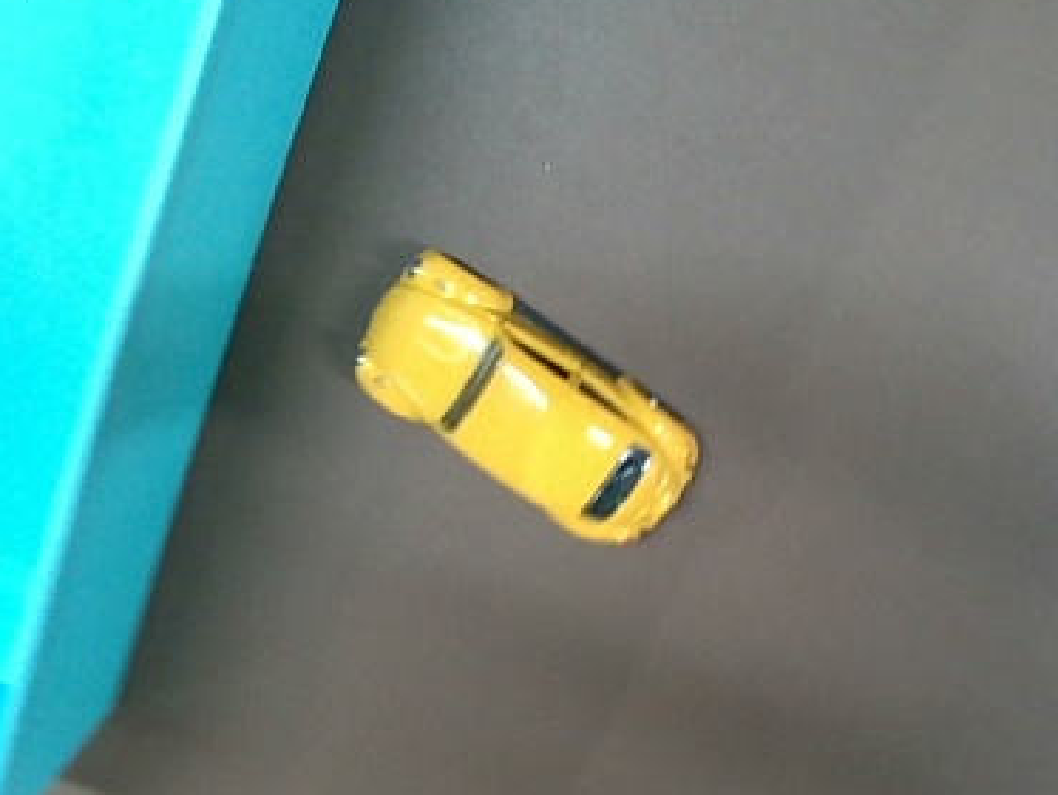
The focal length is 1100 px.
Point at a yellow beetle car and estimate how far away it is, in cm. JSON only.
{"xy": [458, 362], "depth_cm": 31.3}
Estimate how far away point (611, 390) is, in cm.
32.2
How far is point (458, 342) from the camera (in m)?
0.312
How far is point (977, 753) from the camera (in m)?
0.369
